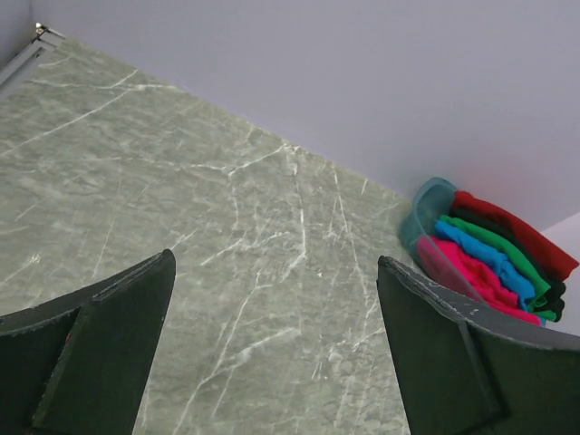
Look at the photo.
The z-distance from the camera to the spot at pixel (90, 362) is 9 cm.
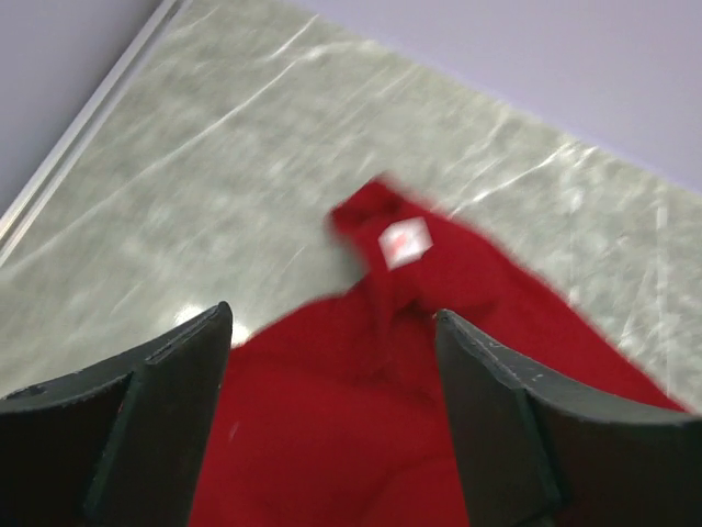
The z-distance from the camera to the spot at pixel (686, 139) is 43 cm.
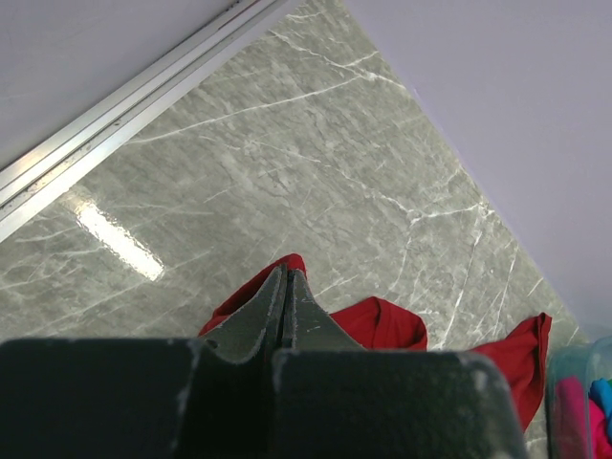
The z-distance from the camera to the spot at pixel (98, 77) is 33 cm.
